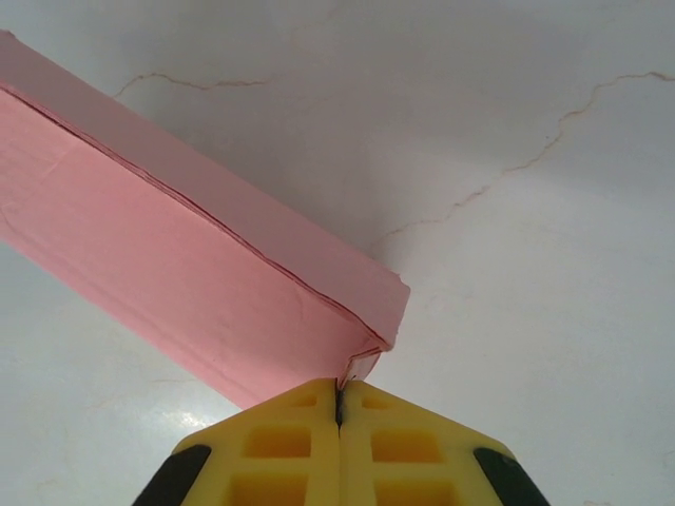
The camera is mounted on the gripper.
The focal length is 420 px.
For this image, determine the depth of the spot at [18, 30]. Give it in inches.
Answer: roughly 9.0 inches
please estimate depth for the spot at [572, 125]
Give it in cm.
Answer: roughly 19.8 centimetres
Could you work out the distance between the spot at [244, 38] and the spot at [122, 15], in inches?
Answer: roughly 2.7 inches
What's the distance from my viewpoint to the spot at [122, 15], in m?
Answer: roughly 0.221 metres
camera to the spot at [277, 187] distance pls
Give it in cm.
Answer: roughly 21.7 centimetres
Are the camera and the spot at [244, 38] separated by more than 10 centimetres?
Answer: yes
